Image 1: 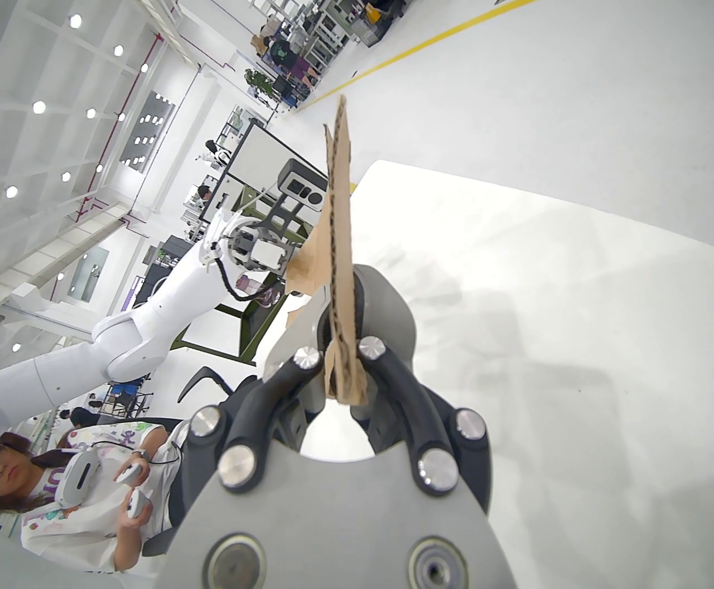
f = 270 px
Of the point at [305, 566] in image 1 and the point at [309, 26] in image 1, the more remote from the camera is the point at [309, 26] in image 1.
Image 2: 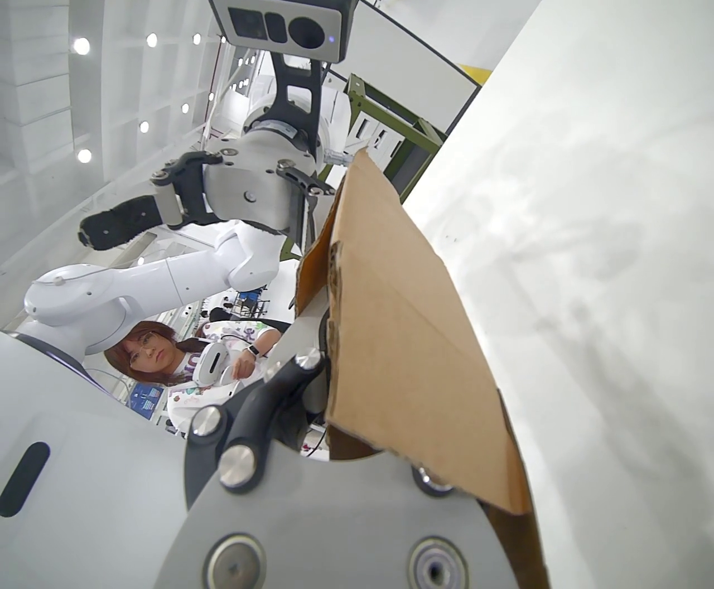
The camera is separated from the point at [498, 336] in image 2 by 0.3 metres.
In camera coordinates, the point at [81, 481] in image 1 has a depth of 0.7 metres.
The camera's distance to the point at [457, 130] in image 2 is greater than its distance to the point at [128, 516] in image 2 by 0.2 metres.
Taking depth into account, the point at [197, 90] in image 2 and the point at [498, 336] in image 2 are 7.2 metres apart.
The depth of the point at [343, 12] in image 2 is 0.1 metres.
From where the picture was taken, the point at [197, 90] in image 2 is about 5.3 metres away.
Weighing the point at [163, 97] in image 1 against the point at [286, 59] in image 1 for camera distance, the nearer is the point at [286, 59] in image 1.
